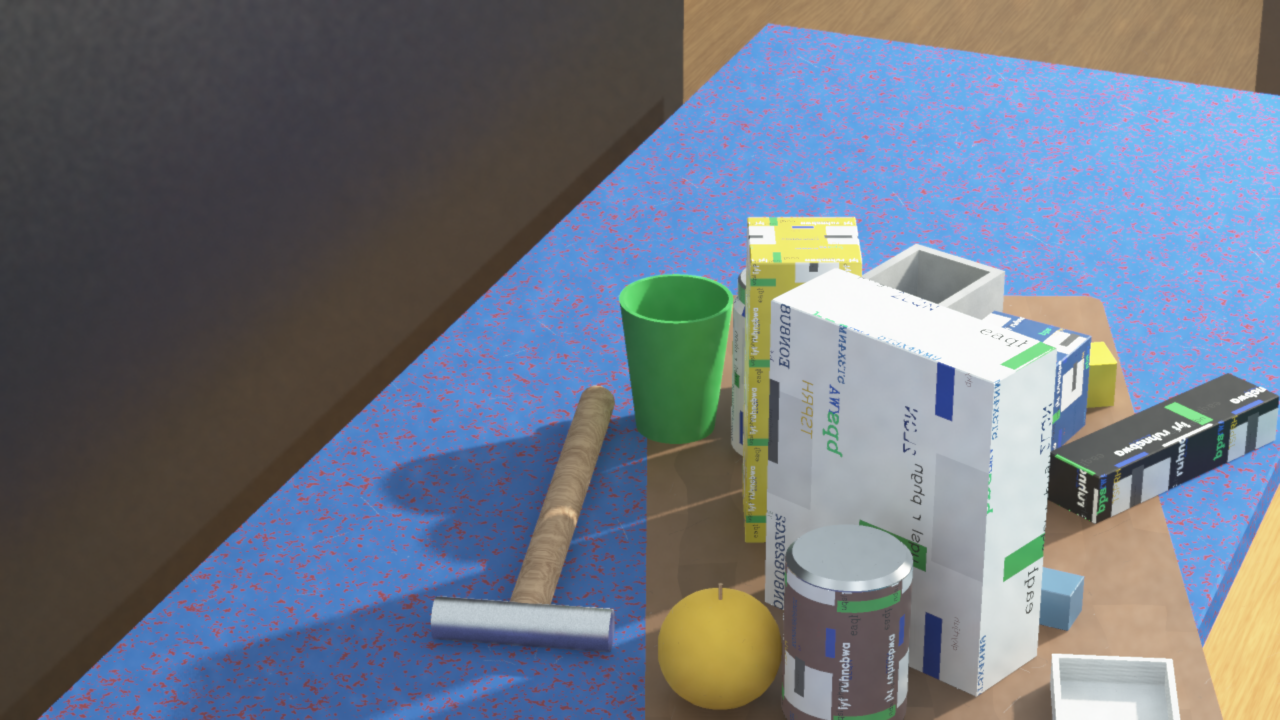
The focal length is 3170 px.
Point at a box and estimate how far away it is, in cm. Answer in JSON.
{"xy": [916, 460], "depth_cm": 186.8}
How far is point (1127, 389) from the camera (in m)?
2.264
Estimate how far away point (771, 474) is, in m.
1.956
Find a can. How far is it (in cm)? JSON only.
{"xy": [846, 625], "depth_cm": 181.6}
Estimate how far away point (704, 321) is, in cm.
214.0
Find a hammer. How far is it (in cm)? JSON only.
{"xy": [544, 559], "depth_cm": 199.8}
